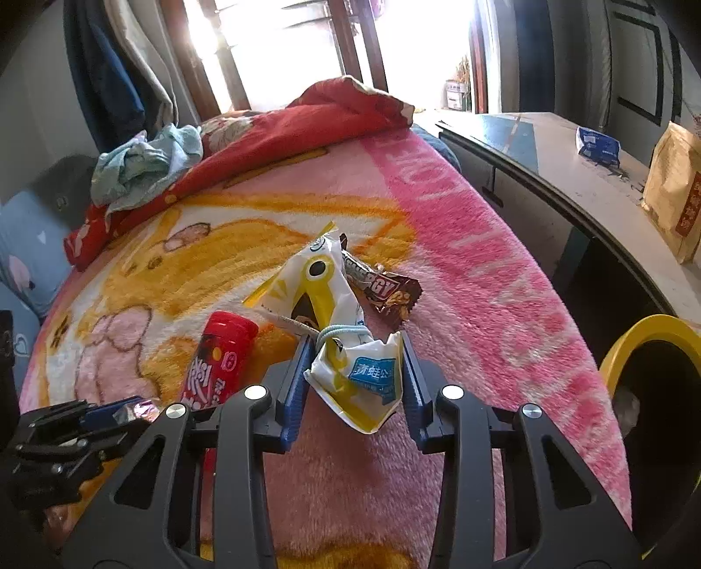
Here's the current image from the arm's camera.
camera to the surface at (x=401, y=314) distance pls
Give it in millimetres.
roughly 153 mm
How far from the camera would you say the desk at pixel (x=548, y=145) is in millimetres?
roughly 579 mm
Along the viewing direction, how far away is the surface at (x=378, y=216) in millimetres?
roughly 225 mm
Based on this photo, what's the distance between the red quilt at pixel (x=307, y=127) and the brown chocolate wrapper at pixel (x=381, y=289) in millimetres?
roughly 318 mm
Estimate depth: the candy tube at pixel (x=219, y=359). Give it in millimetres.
roughly 129 mm
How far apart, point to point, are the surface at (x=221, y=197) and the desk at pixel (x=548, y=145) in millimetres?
roughly 866 mm
